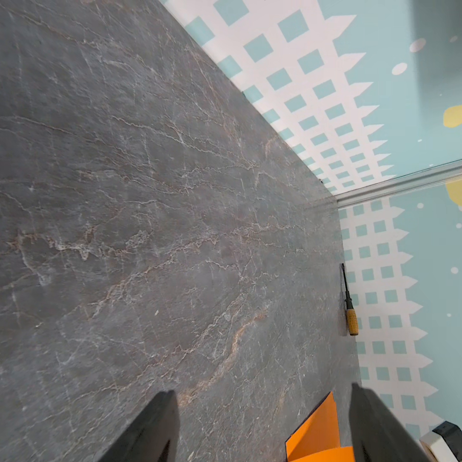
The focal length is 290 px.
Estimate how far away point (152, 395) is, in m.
0.194
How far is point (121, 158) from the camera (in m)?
0.205
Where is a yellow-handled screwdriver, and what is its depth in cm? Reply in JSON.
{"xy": [350, 309], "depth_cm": 66.6}
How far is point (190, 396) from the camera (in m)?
0.223
